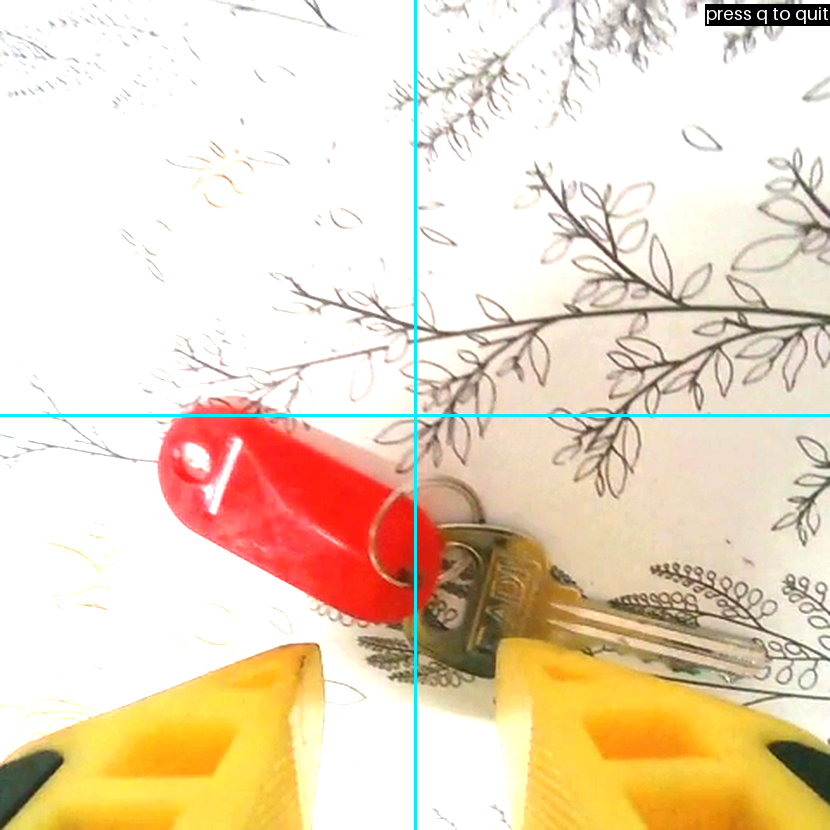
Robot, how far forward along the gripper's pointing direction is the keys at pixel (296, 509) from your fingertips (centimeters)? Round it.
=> 2 cm
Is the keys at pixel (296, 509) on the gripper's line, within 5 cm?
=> yes
